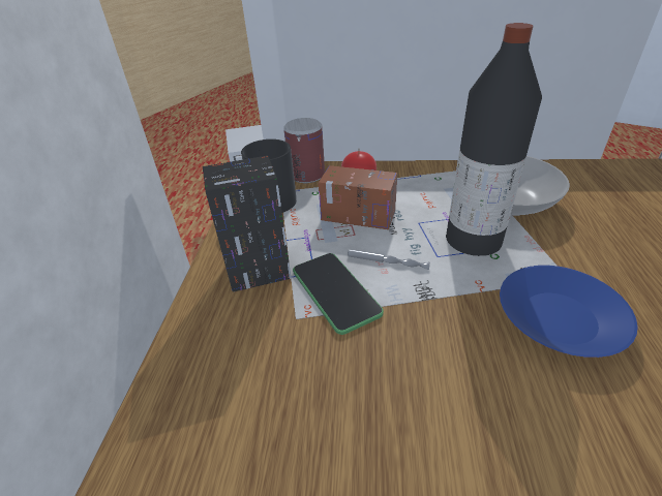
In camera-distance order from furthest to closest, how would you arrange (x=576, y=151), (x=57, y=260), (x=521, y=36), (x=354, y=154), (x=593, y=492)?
1. (x=576, y=151)
2. (x=354, y=154)
3. (x=57, y=260)
4. (x=521, y=36)
5. (x=593, y=492)

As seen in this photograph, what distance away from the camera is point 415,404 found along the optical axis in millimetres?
456

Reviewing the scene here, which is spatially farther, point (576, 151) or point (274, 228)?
point (576, 151)

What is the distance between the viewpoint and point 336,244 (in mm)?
681

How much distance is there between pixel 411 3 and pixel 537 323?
0.756 m

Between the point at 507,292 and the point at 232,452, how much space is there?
1.272ft

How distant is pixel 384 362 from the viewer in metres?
0.500

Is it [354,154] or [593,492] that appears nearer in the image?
[593,492]

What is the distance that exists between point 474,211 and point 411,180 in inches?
9.89

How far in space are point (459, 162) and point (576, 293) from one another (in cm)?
23.7

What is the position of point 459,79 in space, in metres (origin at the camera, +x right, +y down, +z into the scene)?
(0.314, -0.413, 1.017)

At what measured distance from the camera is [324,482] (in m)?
0.398

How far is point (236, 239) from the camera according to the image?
551 millimetres

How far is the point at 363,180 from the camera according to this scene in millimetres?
687

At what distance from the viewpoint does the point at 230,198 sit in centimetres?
51.3

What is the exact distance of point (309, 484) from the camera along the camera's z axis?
0.397 m

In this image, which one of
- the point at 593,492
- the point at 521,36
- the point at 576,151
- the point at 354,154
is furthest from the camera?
the point at 576,151

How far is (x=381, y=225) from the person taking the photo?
2.309ft

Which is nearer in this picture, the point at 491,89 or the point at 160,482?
the point at 160,482

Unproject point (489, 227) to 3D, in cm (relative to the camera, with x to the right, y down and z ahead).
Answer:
(23.2, -2.9, 60.9)

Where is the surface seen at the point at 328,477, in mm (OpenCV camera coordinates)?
(-2, 221, 401)

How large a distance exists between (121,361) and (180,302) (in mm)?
352

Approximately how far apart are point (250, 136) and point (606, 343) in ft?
5.393
